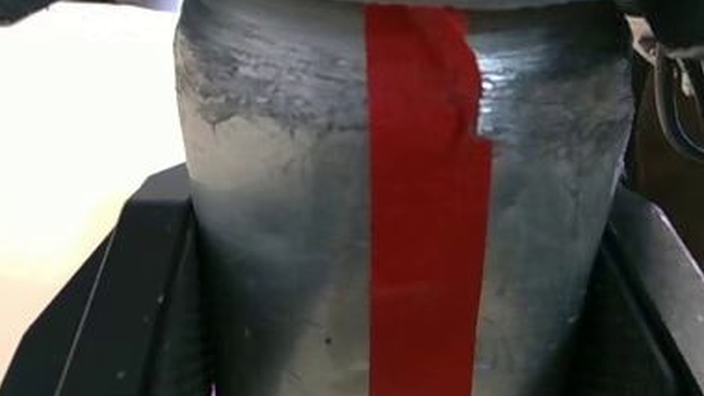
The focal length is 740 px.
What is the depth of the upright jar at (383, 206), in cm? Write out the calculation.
Physical size ≈ 3.9 cm
Edge pixels: (194, 206), (608, 206)
Apparent size = 608 - 194 = 414 px
Distance = focal length · physical size / apparent size = 740 · 3.9 / 414 = 7.0 cm
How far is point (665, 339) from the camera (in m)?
0.061
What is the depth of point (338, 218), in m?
0.062
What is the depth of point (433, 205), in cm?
6.0
